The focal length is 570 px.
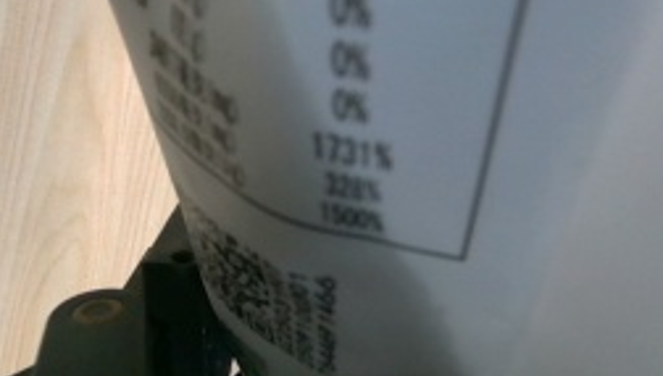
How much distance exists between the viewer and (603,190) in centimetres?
4.7

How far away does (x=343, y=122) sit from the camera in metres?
0.05

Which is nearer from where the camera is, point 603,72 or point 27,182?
point 603,72

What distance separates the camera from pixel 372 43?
44mm

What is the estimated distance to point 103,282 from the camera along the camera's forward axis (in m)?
0.27

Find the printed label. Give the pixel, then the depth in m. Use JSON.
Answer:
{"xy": [395, 124], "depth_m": 0.048}

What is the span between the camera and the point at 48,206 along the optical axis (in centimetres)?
21.6

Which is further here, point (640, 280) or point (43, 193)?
point (43, 193)

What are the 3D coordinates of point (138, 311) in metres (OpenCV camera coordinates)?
(-0.025, 0.016, 0.073)

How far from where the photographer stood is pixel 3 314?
0.704ft

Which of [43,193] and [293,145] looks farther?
[43,193]

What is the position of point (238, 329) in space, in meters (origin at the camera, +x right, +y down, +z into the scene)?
(-0.013, 0.019, 0.077)

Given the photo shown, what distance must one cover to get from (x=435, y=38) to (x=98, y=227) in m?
0.23

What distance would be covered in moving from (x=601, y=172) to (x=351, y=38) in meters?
0.02

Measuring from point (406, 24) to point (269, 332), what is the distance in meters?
0.04

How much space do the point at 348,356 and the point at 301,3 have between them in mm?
42

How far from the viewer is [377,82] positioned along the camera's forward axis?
46 mm

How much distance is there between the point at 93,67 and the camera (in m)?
0.21
